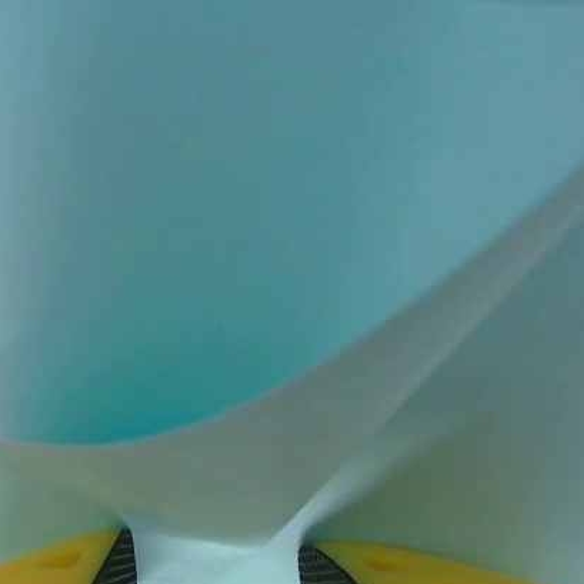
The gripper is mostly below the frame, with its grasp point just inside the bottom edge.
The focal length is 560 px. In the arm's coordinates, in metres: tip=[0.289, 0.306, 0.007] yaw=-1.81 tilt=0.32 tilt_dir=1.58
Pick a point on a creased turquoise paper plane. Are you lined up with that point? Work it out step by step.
Creased turquoise paper plane: pixel (287, 249)
Spot straight below the gripper: (227, 556)
Error right in the picture ≈ 0.007 m
Error up in the picture ≈ 0.055 m
Picture right, in the arm's axes = (cos(yaw), sin(yaw)) = (cos(-1.81), sin(-1.81)) = (-0.237, -0.972)
Picture up, in the arm's axes = (-sin(yaw), cos(yaw)) = (0.972, -0.237)
Move = error right × picture right + error up × picture up = 0.007 × (-0.237, -0.972) + 0.055 × (0.972, -0.237) = (0.052, -0.020) m
Goal = tip + move = (0.289, 0.306) + (0.052, -0.020) = (0.341, 0.286) m
Length of the move = √(0.052² + (-0.020)²) = 0.056 m
Lined up (within 0.02 m)? 0.056 ≥ 0.02, so no
